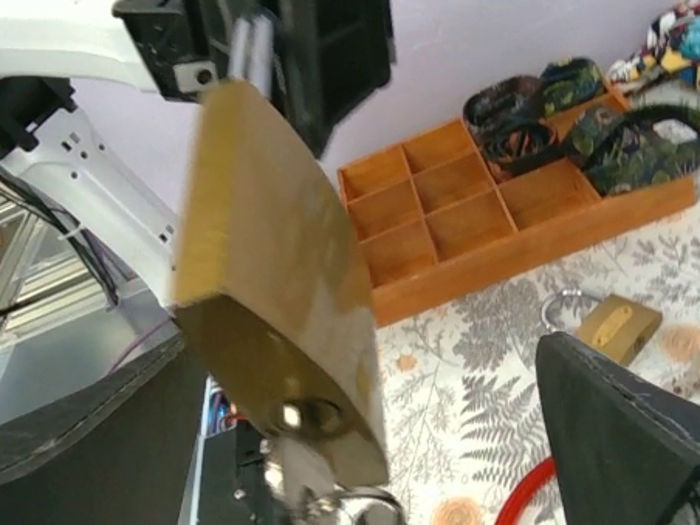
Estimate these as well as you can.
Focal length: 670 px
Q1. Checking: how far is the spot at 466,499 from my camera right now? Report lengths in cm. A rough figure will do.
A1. About 53 cm from the camera.

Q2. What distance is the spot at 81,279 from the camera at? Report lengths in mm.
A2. Estimated at 1045 mm.

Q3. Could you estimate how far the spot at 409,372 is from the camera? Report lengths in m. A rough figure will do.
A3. I'd estimate 0.64 m.

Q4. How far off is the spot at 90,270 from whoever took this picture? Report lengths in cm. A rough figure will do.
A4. It's about 95 cm away.

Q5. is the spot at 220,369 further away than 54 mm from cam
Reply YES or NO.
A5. YES

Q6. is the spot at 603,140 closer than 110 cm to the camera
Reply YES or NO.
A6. YES

